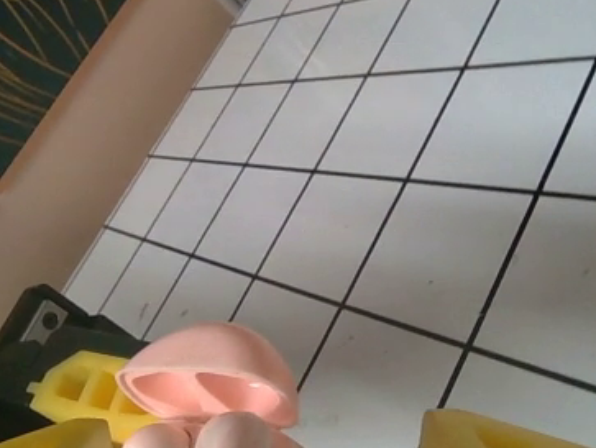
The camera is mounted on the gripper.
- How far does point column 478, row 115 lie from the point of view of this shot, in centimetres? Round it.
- Estimated at 45 cm.
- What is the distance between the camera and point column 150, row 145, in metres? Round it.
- The depth is 0.79 m.
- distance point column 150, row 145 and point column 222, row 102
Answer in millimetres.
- About 132 mm, straight-line.
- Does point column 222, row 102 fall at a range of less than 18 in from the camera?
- no
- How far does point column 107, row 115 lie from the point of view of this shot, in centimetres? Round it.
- 81 cm or so.
